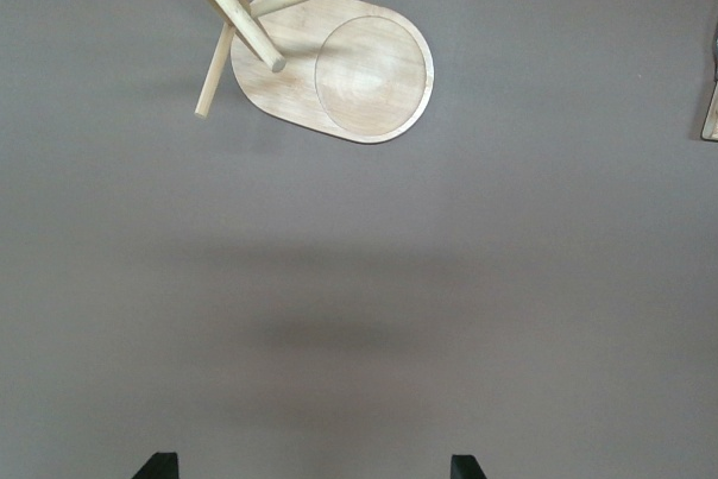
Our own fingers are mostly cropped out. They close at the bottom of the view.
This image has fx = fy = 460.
how far do I still have to push forward to be even with the light wooden board @ (357, 79)
13.8 inches

sideways move needed to align with the light wooden board @ (357, 79)?
right by 0.8 inches

Based on the wrist camera, what up or down move of the end effector aligns it with the light wooden board @ (357, 79)?
up by 10.1 inches

